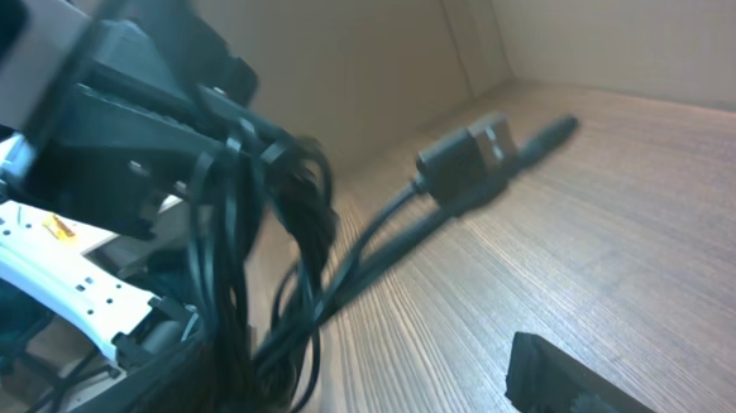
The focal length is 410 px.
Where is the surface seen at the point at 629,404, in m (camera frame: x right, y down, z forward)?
(0.040, 0.030, 0.062)

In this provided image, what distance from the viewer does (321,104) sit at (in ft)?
3.048

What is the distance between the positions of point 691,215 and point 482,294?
241 millimetres

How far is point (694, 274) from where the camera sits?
1.256 ft

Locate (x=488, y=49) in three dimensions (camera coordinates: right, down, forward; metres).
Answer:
(0.287, -0.372, 0.962)

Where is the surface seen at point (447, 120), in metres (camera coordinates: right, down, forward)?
(0.186, -0.202, 0.961)

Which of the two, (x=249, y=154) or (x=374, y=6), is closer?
(x=249, y=154)

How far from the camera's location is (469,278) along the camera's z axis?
0.510 meters

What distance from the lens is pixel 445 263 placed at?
1.816 feet

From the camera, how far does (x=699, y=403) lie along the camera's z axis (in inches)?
11.81

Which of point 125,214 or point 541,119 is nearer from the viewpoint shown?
point 125,214

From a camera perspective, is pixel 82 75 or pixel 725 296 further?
pixel 725 296

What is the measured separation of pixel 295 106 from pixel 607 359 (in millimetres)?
766

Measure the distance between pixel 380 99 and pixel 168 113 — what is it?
2.783 feet

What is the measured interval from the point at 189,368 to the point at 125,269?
246.0 centimetres

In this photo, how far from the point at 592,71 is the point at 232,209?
0.827 metres

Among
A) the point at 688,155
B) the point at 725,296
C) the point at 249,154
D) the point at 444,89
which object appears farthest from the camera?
the point at 444,89

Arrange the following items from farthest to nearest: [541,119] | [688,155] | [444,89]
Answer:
[444,89]
[541,119]
[688,155]

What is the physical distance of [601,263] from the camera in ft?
1.447

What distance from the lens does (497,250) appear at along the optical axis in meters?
0.529

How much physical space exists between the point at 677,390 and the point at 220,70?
0.390 m

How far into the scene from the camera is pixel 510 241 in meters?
0.533

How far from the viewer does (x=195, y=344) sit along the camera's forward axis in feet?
0.275
